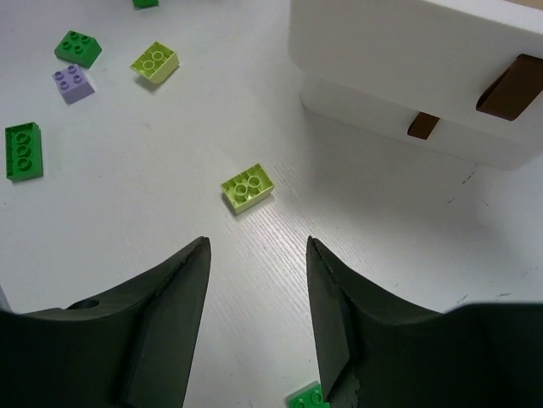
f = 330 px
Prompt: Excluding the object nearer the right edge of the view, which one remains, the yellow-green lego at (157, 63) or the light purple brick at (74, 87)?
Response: the light purple brick

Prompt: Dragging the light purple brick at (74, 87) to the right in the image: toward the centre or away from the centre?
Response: toward the centre

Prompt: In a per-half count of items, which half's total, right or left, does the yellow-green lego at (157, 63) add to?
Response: left

